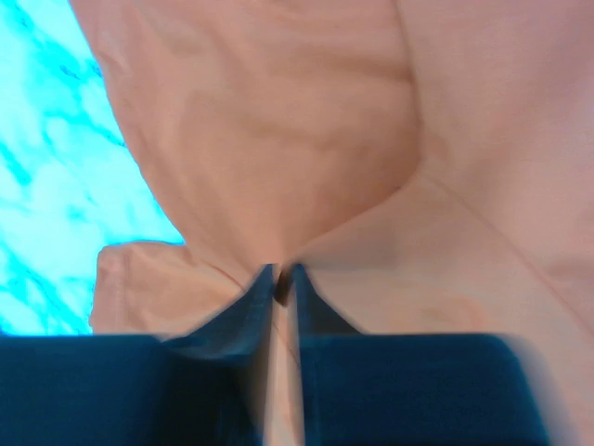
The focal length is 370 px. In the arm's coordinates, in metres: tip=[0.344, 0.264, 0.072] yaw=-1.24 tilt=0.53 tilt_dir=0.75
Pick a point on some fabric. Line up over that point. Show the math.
Fabric: pixel (394, 146)
Going straight down, the gripper lands at: (311, 223)
Gap right in the picture ≈ 0.040 m
Gap up in the picture ≈ 0.043 m
Picture right, in the arm's axes = (cos(yaw), sin(yaw)) = (cos(-1.24), sin(-1.24)) = (0.325, -0.946)
Picture up, in the arm's axes = (-sin(yaw), cos(yaw)) = (0.946, 0.325)
Move = gap right * picture right + gap up * picture up = 0.040 * (0.325, -0.946) + 0.043 * (0.946, 0.325) = (0.054, -0.024) m
New position = tip + move = (0.344, 0.264) + (0.054, -0.024) = (0.398, 0.240) m
Distance to move = sqrt(0.054^2 + (-0.024)^2) = 0.059 m
Lined up to begin with (within 0.02 m)? 0.059 >= 0.02, so no
